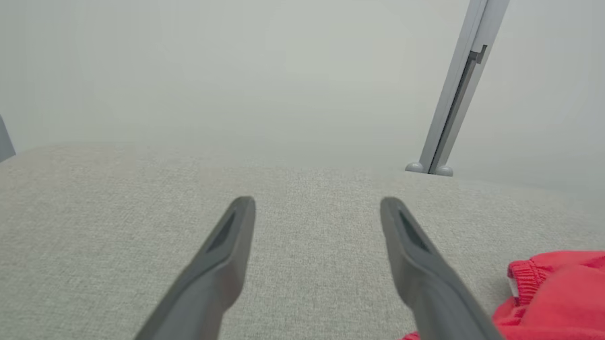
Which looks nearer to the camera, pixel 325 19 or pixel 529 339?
pixel 529 339

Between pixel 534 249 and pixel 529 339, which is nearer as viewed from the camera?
pixel 529 339

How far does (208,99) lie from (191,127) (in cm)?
8.0

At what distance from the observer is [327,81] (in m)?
0.660

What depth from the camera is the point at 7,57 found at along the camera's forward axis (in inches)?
27.82

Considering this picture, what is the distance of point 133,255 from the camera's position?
26.2 cm

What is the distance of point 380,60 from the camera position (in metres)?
0.630

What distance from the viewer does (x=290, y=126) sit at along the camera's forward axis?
0.715 m

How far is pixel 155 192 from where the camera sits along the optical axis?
1.113 feet

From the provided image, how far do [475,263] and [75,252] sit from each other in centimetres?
32.9

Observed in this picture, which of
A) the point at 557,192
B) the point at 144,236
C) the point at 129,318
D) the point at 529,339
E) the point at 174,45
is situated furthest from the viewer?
the point at 174,45

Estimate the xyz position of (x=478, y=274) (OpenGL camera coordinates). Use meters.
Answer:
(0.148, -0.088, -0.260)

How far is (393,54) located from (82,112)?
0.674 meters

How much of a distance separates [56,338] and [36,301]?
38 mm

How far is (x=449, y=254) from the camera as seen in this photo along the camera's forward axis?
280 millimetres

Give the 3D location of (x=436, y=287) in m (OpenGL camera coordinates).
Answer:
(0.029, -0.026, -0.069)

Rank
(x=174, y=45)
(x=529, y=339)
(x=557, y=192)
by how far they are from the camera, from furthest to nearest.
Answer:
(x=174, y=45) → (x=557, y=192) → (x=529, y=339)

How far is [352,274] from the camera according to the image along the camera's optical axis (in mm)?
253

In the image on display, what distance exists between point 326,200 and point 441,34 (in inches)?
17.45

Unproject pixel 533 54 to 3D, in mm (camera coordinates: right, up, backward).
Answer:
(439, 221, -591)

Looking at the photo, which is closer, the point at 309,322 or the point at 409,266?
the point at 409,266

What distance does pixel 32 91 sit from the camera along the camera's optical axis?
2.430 feet

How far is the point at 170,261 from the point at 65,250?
85mm
